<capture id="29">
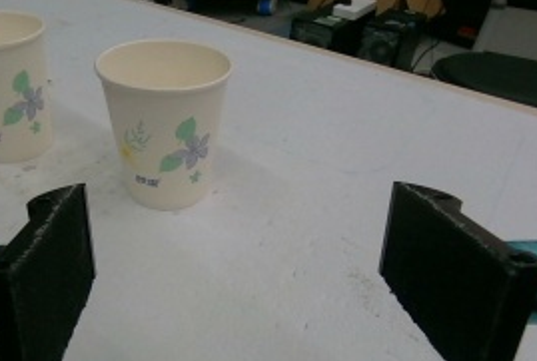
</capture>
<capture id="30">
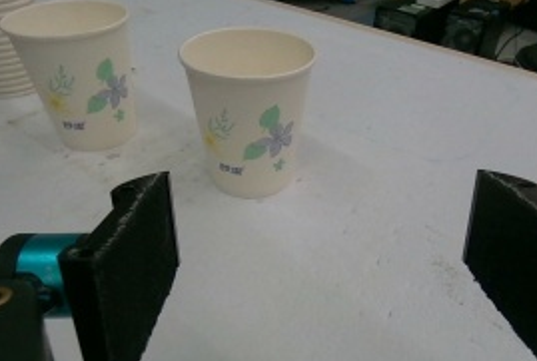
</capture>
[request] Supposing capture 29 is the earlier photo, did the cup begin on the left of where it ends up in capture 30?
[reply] yes
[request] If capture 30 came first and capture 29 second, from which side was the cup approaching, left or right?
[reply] right
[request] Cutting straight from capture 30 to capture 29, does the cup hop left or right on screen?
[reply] left
